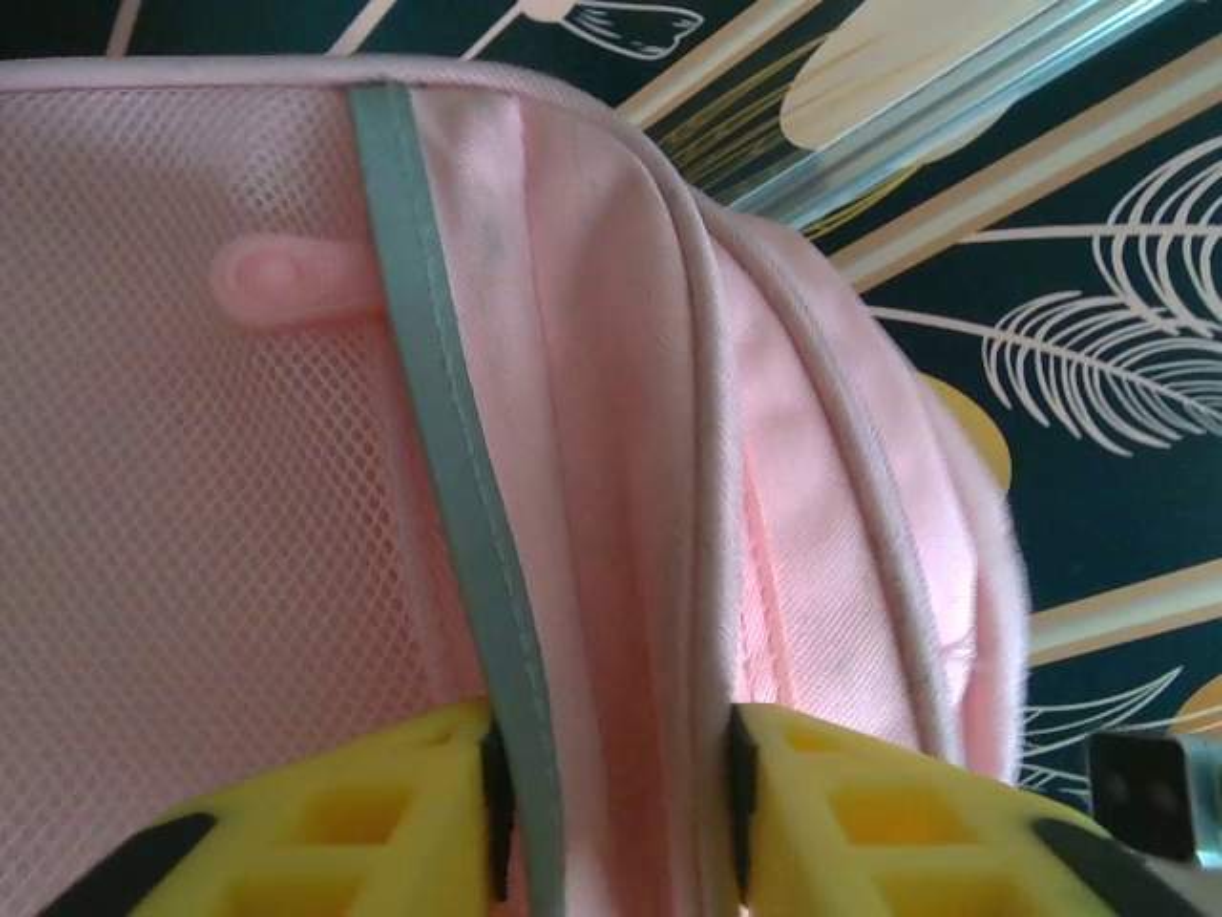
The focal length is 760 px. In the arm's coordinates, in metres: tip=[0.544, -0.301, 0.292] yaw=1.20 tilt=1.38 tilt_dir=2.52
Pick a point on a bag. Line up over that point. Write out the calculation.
Bag: pixel (210, 234)
Where the gripper would land: (618, 738)
Gap right in the image ≈ -0.067 m
Gap up in the image ≈ 0.056 m
Image right, in the arm's axes = (cos(yaw), sin(yaw)) = (cos(1.20), sin(1.20)) = (0.362, 0.932)
Image up, in the arm's axes = (-sin(yaw), cos(yaw)) = (-0.932, 0.362)
Move = gap right × image right + gap up × image up = -0.067 × (0.362, 0.932) + 0.056 × (-0.932, 0.362) = (-0.076, -0.042) m
Goal = tip + move = (0.544, -0.301) + (-0.076, -0.042) = (0.468, -0.343) m
Length of the move = √((-0.076)² + (-0.042)²) = 0.087 m
Lined up to begin with (within 0.02 m)? 0.087 ≥ 0.02, so no
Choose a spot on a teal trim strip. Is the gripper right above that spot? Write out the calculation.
Teal trim strip: pixel (413, 277)
Where the gripper would land: (618, 738)
Gap right in the image ≈ -0.048 m
Gap up in the image ≈ 0.043 m
Image right, in the arm's axes = (cos(yaw), sin(yaw)) = (cos(1.20), sin(1.20)) = (0.362, 0.932)
Image up, in the arm's axes = (-sin(yaw), cos(yaw)) = (-0.932, 0.362)
Move = gap right × image right + gap up × image up = -0.048 × (0.362, 0.932) + 0.043 × (-0.932, 0.362) = (-0.057, -0.029) m
Goal = tip + move = (0.544, -0.301) + (-0.057, -0.029) = (0.487, -0.330) m
Length of the move = √((-0.057)² + (-0.029)²) = 0.064 m
Lined up (within 0.02 m)? 0.064 ≥ 0.02, so no
